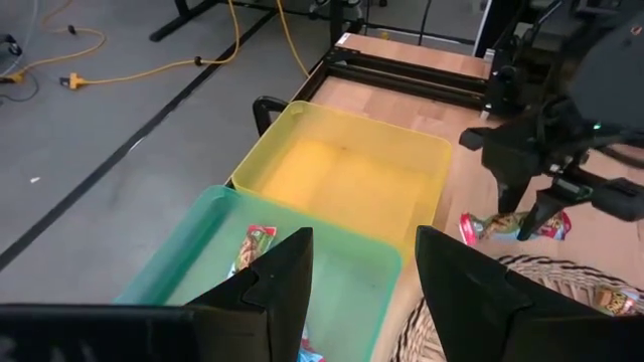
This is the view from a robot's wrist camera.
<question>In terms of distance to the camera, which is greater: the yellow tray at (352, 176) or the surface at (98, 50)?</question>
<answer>surface at (98, 50)</answer>
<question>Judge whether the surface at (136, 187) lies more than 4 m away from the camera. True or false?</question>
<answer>False.</answer>
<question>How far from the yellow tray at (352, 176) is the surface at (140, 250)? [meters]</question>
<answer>1.26</answer>
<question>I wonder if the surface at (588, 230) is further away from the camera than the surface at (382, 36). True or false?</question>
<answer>False.</answer>
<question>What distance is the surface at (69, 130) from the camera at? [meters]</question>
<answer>1.93</answer>
